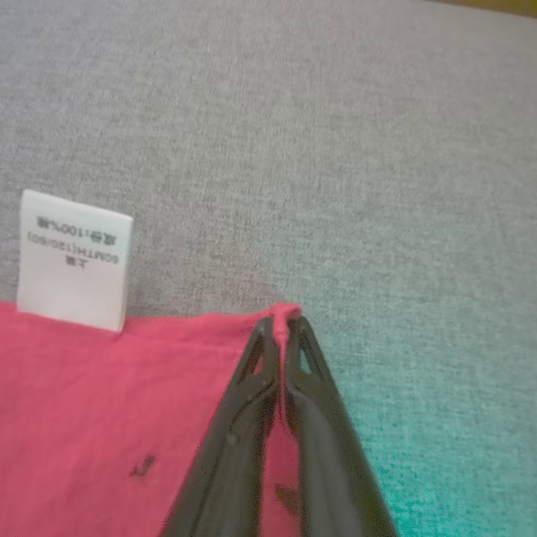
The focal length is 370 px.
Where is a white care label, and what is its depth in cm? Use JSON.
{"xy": [76, 236], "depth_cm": 8.6}
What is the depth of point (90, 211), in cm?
8.4
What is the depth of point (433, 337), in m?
0.111
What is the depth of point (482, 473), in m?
0.098
